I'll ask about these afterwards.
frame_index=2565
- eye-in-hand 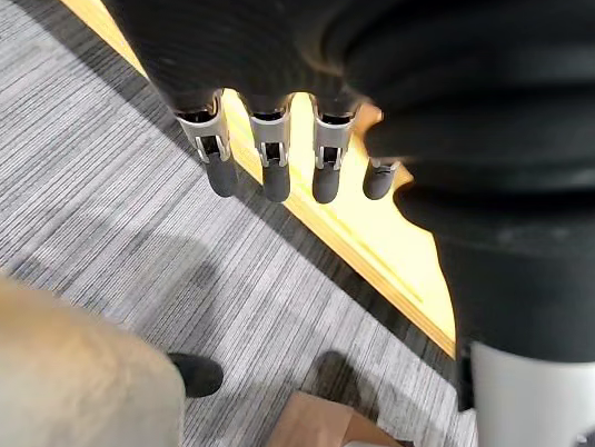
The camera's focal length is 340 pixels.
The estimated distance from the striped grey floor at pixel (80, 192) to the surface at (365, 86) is 60.9 centimetres.
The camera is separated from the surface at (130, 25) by 7.0 centimetres.
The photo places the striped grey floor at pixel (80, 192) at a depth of 55.6 centimetres.
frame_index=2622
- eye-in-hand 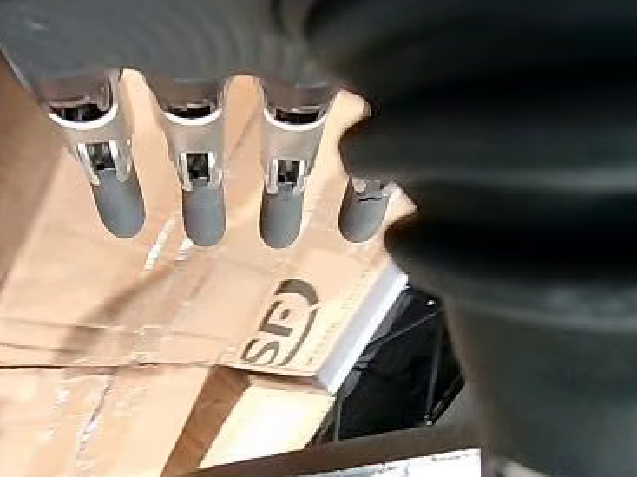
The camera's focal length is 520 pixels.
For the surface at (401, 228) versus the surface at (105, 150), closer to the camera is the surface at (401, 228).
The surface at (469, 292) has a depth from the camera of 6.0 centimetres.
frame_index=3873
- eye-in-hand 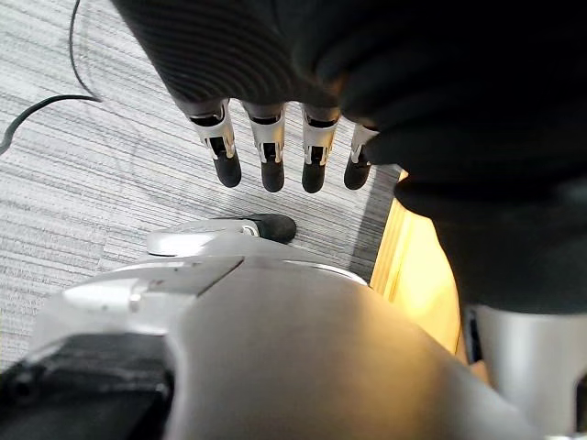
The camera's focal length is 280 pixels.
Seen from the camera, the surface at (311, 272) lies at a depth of 13.4 centimetres.
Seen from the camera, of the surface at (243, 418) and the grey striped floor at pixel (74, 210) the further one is the grey striped floor at pixel (74, 210).
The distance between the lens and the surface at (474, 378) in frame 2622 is 6.8 centimetres.
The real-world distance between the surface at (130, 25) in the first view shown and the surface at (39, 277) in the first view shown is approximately 56.7 centimetres.
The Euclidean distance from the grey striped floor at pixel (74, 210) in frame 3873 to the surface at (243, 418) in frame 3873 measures 58.5 centimetres.
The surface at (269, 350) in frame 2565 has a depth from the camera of 62.8 centimetres.
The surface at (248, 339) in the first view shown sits 61.6 centimetres from the camera.
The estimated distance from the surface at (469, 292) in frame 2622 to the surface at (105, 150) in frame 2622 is 10.8 centimetres.
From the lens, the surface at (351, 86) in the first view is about 6.7 centimetres away.
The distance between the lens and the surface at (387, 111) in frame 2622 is 6.4 centimetres.
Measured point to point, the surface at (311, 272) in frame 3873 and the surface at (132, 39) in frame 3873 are 62.2 centimetres apart.
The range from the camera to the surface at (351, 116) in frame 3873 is 6.7 centimetres.
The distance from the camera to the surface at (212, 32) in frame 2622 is 7.5 centimetres.
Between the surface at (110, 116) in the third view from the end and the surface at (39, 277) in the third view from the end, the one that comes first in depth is the surface at (39, 277) in the third view from the end.
